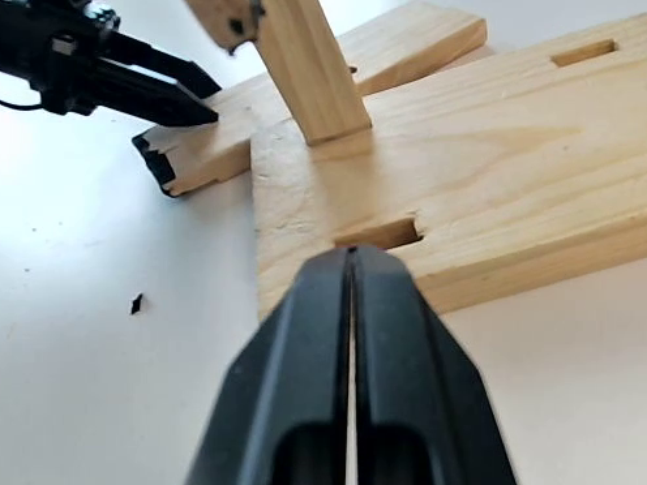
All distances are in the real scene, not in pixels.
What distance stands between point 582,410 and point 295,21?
7.22 inches

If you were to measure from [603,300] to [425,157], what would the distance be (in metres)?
0.091

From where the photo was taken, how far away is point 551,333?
139mm

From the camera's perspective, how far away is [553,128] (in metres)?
0.172

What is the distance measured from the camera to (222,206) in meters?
0.230

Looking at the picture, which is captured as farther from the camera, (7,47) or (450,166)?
(7,47)

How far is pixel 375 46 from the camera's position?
274 mm

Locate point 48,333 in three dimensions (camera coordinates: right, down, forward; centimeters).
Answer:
(-13.4, 4.4, 20.0)

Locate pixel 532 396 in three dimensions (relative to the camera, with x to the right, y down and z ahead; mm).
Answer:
(69, 51, 127)

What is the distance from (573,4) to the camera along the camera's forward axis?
11.31 inches

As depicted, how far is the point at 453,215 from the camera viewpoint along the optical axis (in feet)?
0.505

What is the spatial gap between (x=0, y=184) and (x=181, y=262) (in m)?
0.210

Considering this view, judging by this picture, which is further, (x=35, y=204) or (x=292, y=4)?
(x=35, y=204)

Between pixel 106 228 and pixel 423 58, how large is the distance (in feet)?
0.746

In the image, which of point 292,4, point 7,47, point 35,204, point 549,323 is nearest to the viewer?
point 549,323

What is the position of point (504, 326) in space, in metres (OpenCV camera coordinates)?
(0.068, 0.031, 0.145)

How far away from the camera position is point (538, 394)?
127mm

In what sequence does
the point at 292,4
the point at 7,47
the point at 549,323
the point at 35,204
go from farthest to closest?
the point at 35,204, the point at 7,47, the point at 292,4, the point at 549,323

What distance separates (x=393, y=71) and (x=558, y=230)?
0.162m

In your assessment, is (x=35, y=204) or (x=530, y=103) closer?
(x=530, y=103)

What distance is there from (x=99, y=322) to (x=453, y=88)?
21.6cm

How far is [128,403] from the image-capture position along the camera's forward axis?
16.3 centimetres

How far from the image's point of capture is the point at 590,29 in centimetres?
21.3
